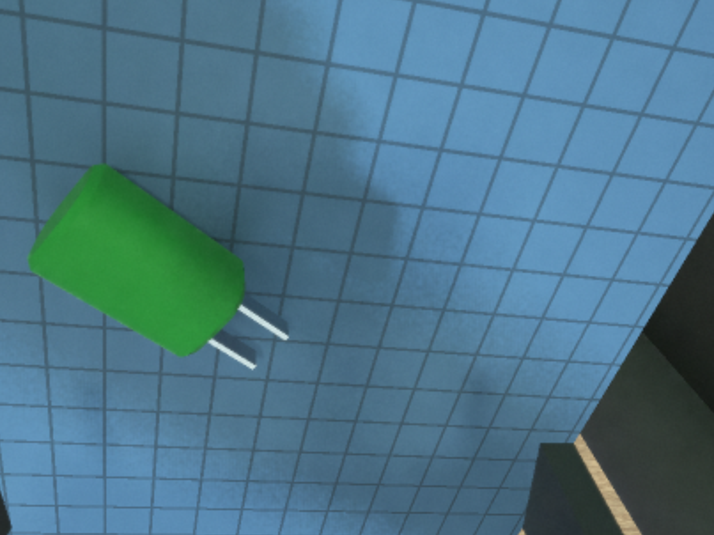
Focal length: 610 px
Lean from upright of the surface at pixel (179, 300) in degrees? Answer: 87
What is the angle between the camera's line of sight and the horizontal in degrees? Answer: 55
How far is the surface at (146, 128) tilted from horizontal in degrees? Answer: 0
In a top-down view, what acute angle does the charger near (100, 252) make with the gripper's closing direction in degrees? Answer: 44
